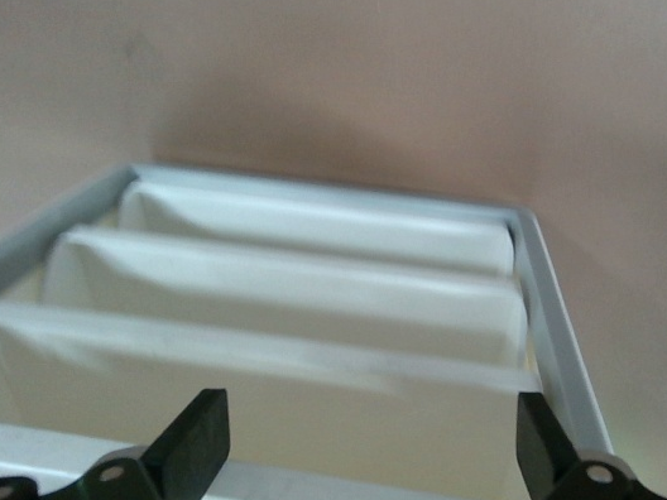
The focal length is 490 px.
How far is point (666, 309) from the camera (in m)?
0.353
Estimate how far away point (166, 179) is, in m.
0.328
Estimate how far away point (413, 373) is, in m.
0.205
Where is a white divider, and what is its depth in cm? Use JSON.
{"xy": [478, 246], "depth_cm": 31.9}
